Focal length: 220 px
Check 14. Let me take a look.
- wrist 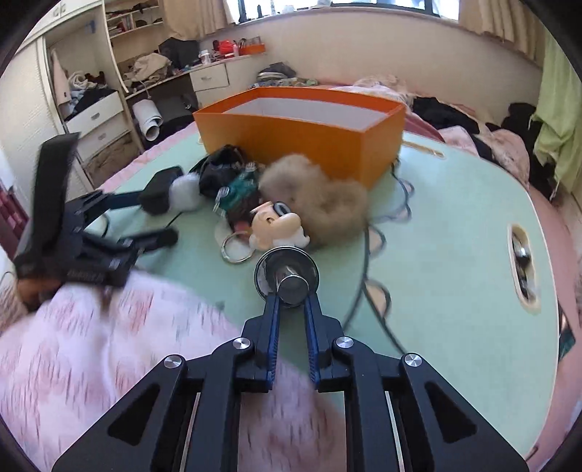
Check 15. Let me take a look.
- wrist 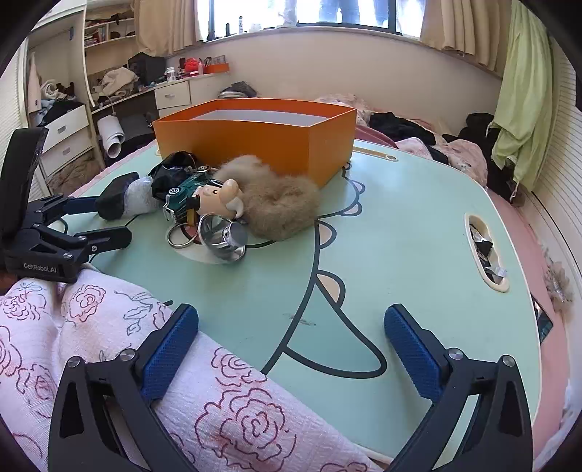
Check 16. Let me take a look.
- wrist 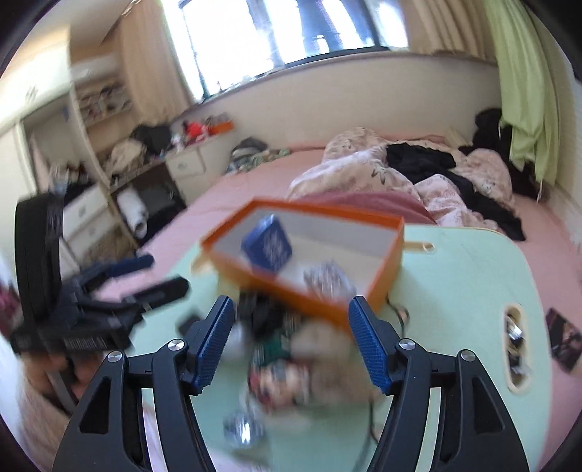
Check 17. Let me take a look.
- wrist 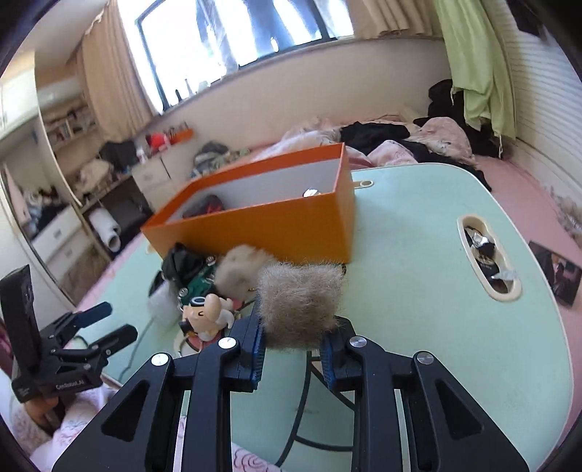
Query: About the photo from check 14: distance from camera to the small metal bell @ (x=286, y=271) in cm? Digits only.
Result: 13
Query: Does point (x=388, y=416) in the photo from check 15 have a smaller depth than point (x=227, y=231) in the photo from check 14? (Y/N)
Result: Y.
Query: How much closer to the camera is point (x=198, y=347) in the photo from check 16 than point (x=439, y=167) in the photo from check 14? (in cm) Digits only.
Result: 16
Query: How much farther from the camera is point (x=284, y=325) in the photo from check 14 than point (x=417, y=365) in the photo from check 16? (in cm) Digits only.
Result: 8
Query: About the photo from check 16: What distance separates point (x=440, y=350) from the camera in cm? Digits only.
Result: 16
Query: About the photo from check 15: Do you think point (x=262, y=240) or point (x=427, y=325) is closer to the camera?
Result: point (x=427, y=325)
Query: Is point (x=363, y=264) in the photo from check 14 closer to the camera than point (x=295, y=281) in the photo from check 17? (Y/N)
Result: N.
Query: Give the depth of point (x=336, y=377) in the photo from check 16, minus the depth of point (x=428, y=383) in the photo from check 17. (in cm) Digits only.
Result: 12
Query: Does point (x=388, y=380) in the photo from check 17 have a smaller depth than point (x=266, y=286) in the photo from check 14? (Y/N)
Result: Y.
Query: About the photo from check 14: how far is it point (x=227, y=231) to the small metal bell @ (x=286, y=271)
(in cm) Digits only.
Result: 10
